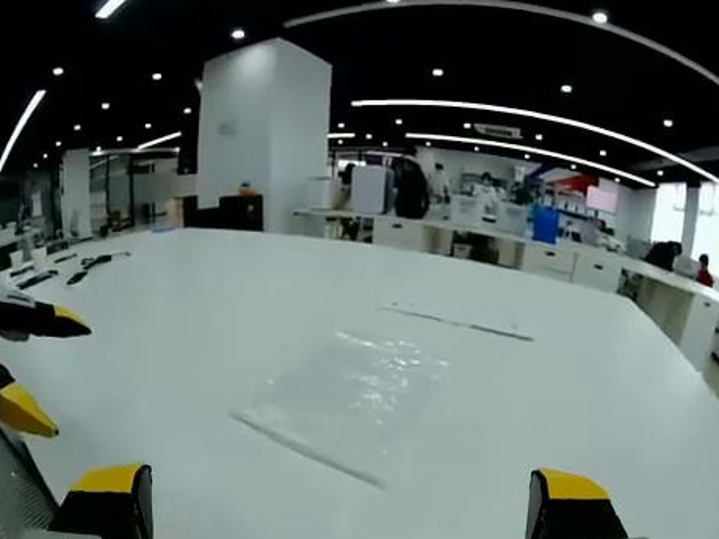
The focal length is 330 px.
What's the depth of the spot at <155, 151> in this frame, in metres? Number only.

5.77

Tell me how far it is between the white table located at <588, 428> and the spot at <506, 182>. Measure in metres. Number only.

6.50

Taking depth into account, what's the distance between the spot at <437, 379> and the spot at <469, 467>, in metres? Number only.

0.15

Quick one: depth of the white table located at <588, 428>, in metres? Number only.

0.29

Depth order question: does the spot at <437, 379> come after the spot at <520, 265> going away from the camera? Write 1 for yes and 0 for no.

0

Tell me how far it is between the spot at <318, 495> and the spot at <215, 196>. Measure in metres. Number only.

3.47

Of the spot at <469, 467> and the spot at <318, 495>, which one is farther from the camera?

spot at <469, 467>

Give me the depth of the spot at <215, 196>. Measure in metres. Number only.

3.20

